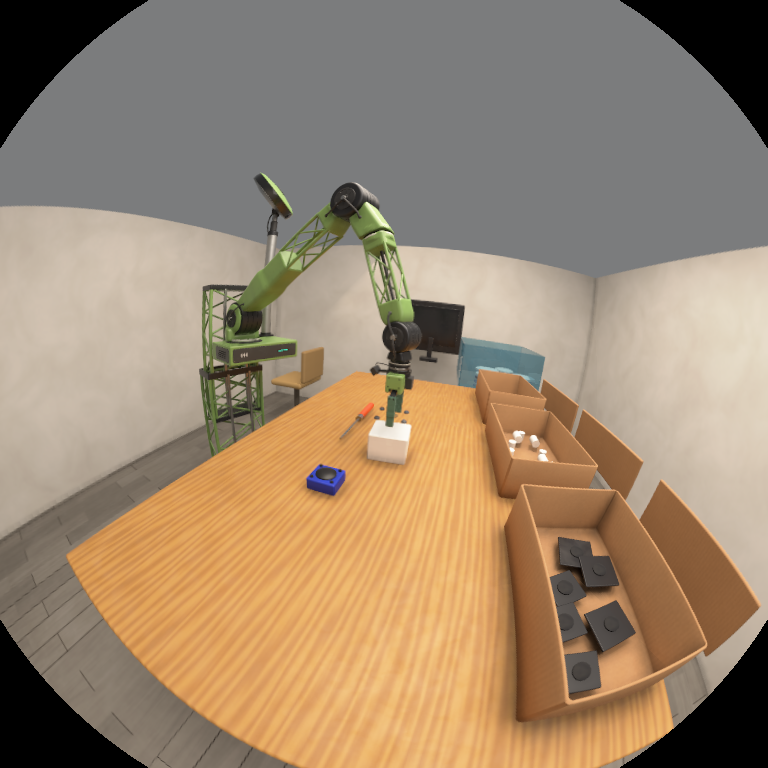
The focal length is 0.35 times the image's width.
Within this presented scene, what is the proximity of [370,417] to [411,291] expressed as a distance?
2.095 meters

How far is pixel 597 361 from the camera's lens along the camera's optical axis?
2252 mm

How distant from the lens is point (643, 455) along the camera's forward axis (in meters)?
1.315

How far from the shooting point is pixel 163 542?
358 mm

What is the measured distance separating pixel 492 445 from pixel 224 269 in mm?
2809

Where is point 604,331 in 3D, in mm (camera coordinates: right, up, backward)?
(2281, 543, -2123)

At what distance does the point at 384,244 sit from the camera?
0.682 m

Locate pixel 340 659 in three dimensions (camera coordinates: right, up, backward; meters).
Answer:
(-0.062, -0.393, -0.241)

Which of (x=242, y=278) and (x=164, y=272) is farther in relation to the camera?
(x=242, y=278)

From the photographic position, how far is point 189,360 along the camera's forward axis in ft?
6.819

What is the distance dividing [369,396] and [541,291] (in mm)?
2344

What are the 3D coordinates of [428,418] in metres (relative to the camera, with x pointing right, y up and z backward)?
(0.198, -0.154, -1.193)

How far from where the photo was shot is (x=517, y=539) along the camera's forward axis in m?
0.431

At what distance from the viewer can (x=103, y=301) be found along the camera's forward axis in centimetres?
110.9

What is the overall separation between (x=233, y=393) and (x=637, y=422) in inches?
155.29

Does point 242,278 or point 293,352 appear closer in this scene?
point 293,352

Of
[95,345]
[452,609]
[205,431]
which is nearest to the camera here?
[452,609]

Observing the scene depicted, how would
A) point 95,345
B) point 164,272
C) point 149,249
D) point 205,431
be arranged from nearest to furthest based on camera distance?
1. point 95,345
2. point 149,249
3. point 164,272
4. point 205,431

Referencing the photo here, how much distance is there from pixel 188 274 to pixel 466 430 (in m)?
2.522

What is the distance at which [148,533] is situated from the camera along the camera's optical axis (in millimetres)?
361

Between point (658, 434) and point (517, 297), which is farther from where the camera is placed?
point (517, 297)

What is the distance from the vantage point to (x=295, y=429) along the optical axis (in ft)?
3.168

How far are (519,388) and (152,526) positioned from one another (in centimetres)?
179.2
